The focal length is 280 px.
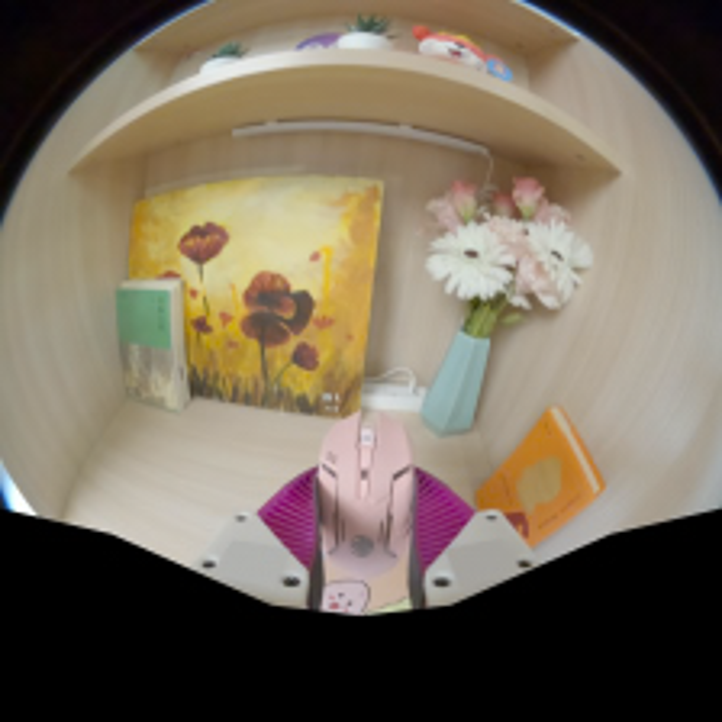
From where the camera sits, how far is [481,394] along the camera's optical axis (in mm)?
505

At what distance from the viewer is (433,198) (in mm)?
395

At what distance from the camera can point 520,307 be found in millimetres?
388

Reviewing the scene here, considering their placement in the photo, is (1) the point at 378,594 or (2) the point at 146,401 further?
(2) the point at 146,401

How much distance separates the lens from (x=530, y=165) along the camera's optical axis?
0.312 metres

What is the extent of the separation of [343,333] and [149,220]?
0.440 m

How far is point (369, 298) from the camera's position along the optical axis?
1.350ft

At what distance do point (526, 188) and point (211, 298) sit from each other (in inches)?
19.49

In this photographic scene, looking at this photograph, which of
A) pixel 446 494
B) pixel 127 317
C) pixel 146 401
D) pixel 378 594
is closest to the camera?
pixel 446 494

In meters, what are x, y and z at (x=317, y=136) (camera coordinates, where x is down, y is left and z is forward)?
(-0.360, 0.071, 0.343)

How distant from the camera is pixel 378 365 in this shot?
0.560 meters

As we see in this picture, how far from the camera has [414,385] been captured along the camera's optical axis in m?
0.532

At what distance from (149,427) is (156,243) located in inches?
13.50

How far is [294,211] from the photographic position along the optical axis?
1.201 ft

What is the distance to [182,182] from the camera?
1.200ft

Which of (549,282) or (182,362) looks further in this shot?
(182,362)

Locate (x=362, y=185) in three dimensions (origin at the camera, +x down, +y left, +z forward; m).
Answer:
(-0.251, -0.001, 0.350)

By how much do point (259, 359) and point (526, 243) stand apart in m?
0.427

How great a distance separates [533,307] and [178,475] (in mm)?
599

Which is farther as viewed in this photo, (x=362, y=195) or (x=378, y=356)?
(x=378, y=356)

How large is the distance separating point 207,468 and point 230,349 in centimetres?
20.5

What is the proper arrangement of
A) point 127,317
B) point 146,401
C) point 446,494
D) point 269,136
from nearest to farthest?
point 446,494, point 269,136, point 127,317, point 146,401

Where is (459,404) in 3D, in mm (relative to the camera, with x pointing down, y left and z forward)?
(70, -154, 423)
